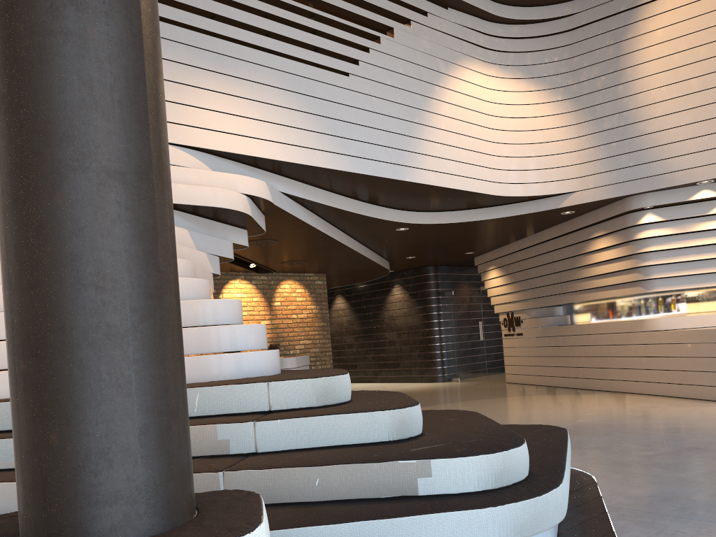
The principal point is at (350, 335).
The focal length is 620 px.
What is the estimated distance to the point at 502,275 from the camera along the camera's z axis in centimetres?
1224

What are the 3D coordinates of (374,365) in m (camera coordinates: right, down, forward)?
(0.60, 0.77, 15.66)

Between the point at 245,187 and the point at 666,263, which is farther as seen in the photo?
the point at 666,263

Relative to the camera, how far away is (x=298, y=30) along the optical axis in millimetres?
6191

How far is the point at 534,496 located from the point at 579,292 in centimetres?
804

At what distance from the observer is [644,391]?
29.1ft

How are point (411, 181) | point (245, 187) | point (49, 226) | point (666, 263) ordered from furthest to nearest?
point (666, 263)
point (411, 181)
point (245, 187)
point (49, 226)

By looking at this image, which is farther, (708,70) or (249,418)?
(708,70)

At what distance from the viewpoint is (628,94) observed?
7.91 m

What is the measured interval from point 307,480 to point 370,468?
0.95 feet

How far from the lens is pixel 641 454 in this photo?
4.95m

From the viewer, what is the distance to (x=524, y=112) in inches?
332

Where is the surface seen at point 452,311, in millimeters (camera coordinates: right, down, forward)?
(2343, -545, 14172)

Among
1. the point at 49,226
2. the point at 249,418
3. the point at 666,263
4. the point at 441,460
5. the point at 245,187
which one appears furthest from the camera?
the point at 666,263

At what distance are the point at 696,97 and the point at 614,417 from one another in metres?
4.03

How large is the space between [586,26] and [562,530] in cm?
737

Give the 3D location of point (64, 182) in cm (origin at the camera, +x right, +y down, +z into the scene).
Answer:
(-58, -31, 125)

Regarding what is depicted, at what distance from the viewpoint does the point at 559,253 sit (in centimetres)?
1016

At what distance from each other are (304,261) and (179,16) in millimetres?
5432

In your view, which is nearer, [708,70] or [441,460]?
[441,460]

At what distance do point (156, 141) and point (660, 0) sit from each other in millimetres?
8456

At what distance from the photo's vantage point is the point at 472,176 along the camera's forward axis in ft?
25.9

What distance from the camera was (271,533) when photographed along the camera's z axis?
8.02ft
